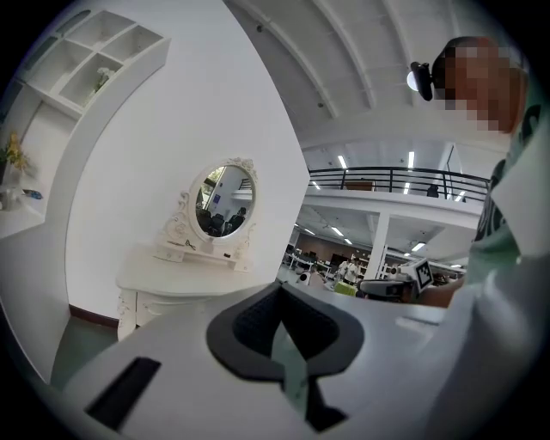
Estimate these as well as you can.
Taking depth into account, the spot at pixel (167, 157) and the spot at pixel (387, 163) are 6175 millimeters apart.
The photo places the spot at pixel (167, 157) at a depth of 608 millimeters.
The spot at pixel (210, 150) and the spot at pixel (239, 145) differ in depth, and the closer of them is the spot at pixel (210, 150).
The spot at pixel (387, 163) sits 3876 millimeters from the camera.
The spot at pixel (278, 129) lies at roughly 1150 millimeters from the camera.
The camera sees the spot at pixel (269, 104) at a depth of 1024 millimeters.
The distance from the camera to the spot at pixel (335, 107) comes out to 3571 millimeters.
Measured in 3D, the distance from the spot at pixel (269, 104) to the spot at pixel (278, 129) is 270 millimeters.
